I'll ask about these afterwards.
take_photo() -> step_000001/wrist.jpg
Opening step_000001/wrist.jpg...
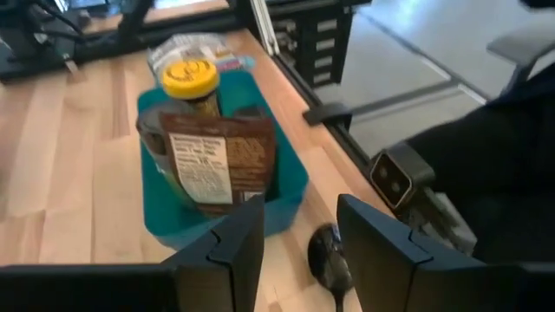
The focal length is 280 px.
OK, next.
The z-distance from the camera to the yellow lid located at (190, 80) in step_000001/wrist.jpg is 0.24 metres.
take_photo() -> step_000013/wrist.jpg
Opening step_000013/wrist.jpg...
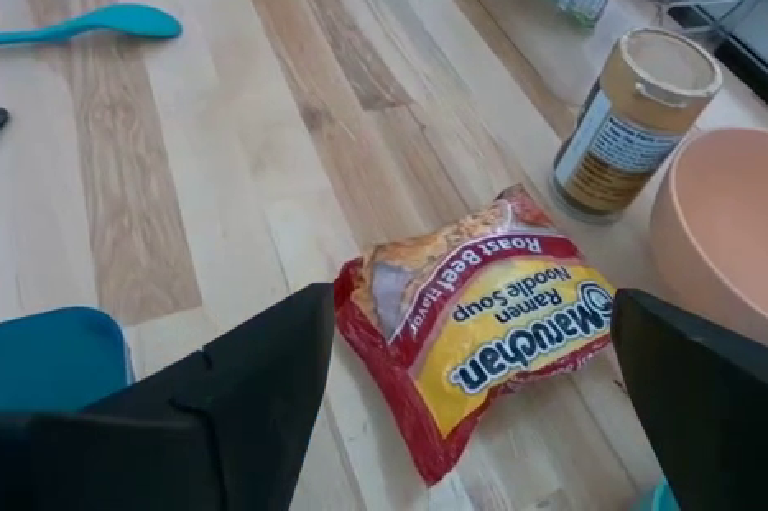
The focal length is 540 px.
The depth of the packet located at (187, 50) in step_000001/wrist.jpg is 0.40 metres.
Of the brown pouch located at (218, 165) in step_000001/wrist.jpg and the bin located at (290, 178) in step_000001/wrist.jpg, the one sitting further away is the bin.
